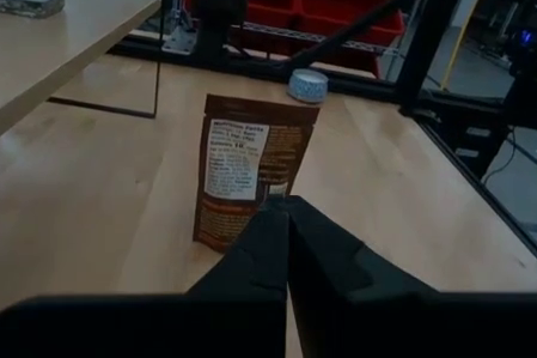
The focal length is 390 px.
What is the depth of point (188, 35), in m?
0.750
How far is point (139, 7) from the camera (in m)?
0.348
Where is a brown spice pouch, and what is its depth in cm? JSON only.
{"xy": [255, 132], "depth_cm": 27.4}
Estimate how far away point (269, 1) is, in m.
2.140
